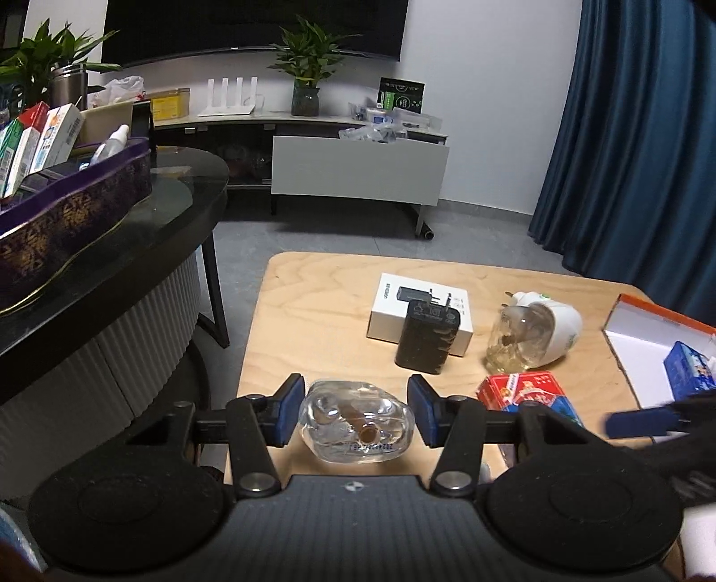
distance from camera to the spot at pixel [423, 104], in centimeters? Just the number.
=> 132.3
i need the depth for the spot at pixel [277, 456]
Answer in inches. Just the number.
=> 6.6
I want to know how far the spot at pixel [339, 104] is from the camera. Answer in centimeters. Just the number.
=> 130.1
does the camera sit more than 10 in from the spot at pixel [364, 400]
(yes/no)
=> No
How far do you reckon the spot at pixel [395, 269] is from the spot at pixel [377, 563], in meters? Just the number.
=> 0.320
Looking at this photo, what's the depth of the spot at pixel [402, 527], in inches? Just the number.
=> 1.9
